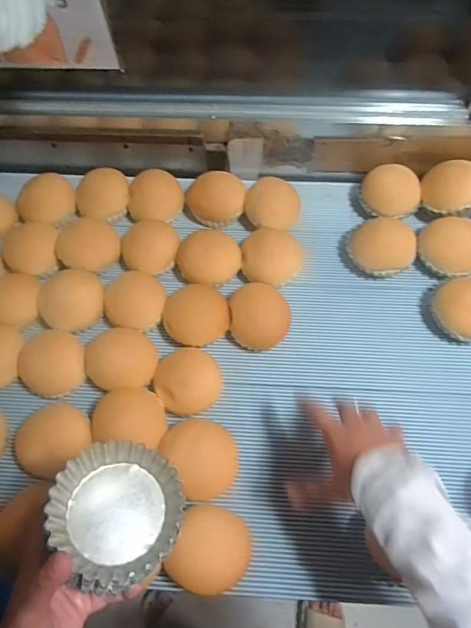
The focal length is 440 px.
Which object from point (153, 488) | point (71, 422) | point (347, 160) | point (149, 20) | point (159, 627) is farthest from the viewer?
point (159, 627)

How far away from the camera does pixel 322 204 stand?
2.365 feet

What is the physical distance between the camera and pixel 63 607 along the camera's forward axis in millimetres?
372

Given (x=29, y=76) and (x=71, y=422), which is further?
(x=29, y=76)

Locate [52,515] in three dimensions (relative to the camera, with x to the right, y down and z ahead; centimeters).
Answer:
(-13.7, 15.1, 32.9)

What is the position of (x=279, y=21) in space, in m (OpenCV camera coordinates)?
(0.091, -0.604, 0.907)

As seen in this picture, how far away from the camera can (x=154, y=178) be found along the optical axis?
0.688 m

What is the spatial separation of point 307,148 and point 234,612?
1.170 m

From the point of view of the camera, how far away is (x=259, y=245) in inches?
25.07

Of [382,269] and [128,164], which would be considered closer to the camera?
[382,269]

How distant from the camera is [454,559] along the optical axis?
0.323 metres

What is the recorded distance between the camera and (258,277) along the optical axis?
639mm

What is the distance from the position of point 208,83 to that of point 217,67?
56 millimetres

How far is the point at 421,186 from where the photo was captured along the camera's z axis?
0.688 m

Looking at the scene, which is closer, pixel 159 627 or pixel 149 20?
pixel 149 20

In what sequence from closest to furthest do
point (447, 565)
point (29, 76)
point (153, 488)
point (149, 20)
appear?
point (447, 565), point (153, 488), point (29, 76), point (149, 20)

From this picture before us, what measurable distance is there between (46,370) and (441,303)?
0.539 m

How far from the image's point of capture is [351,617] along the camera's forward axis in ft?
3.584

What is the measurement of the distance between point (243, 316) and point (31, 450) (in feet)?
1.025

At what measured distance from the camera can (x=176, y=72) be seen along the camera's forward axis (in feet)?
2.719

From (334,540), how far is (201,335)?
299mm

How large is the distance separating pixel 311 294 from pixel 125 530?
427 mm

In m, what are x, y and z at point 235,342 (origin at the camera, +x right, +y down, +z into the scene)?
(0.000, 0.040, 0.620)
